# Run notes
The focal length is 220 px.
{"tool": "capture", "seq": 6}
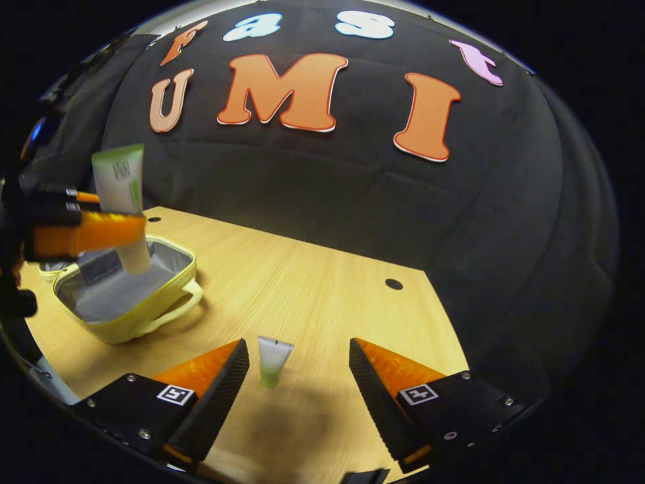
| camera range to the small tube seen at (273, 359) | 194mm. |
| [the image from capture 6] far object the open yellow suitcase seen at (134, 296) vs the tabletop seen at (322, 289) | The tabletop. |
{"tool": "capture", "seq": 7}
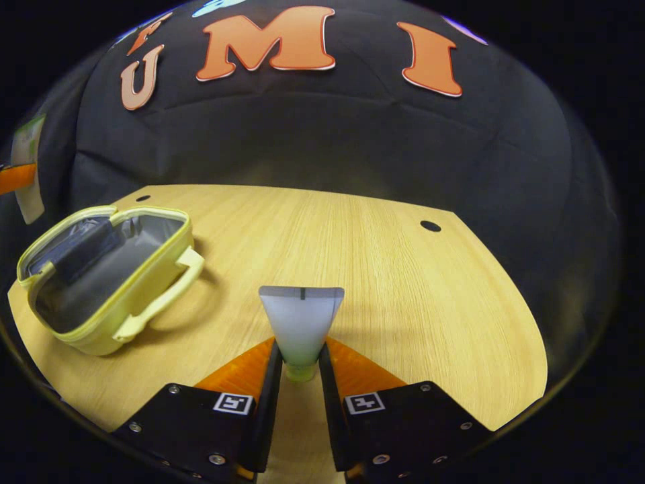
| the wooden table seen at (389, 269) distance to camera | 324mm. |
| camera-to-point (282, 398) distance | 138mm. |
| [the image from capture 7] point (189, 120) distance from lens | 418mm. |
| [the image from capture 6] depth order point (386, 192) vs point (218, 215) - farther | Point (218, 215). |
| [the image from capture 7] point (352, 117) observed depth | 409mm. |
